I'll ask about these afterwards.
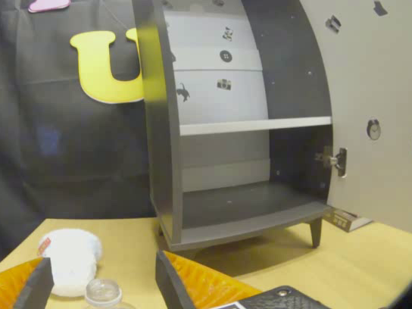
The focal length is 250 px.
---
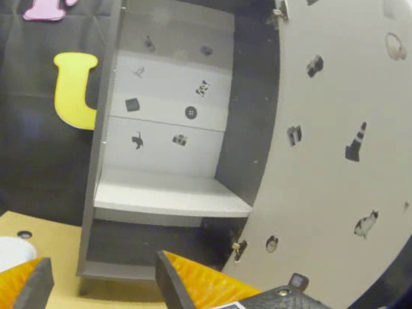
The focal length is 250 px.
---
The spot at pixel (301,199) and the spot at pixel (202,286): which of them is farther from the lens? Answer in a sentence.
Comparing how far the spot at pixel (301,199) and the spot at pixel (202,286) are from the camera, the farther is the spot at pixel (301,199).
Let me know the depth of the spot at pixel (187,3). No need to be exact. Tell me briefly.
The depth of the spot at pixel (187,3) is 673 mm.
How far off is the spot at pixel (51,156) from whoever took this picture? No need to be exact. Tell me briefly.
The depth of the spot at pixel (51,156) is 741 mm.
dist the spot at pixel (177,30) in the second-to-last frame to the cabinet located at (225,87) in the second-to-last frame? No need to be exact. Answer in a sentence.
The distance of the spot at pixel (177,30) in the second-to-last frame from the cabinet located at (225,87) in the second-to-last frame is about 238 mm.
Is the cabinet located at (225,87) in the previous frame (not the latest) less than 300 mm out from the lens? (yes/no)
No
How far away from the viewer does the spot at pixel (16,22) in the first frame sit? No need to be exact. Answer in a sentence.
The distance from the camera to the spot at pixel (16,22) in the first frame is 585 mm.
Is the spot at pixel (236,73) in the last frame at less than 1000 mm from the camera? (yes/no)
Yes
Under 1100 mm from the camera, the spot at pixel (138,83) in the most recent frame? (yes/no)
Yes
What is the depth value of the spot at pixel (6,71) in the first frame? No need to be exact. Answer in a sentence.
The distance between the lens and the spot at pixel (6,71) in the first frame is 588 mm.
